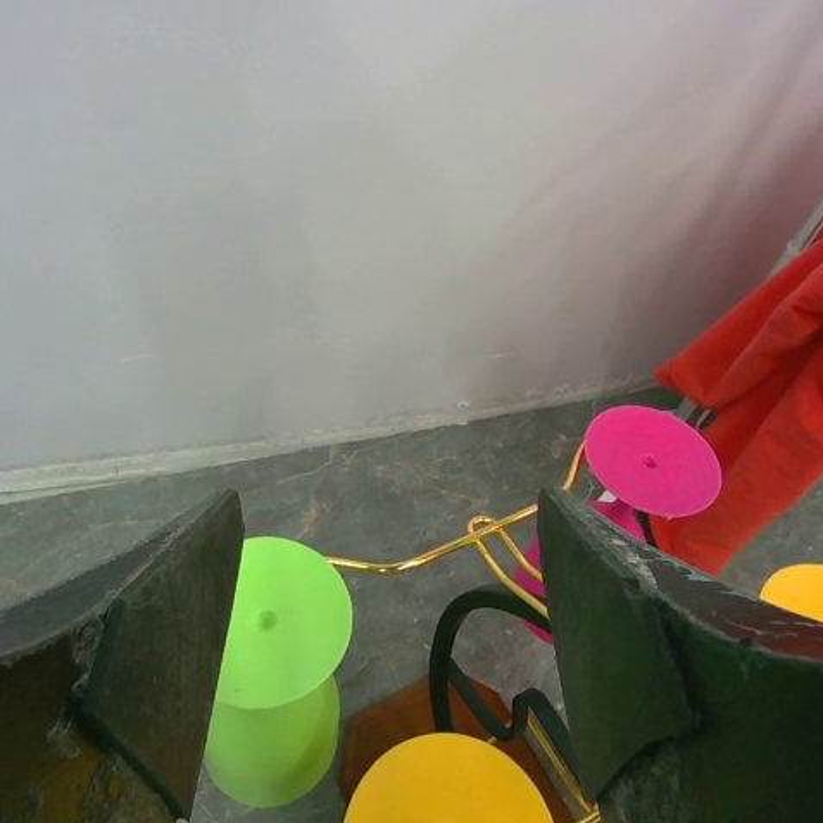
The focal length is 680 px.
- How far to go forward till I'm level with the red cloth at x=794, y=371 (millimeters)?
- 241 millimeters
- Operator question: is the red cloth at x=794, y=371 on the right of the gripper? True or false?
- true
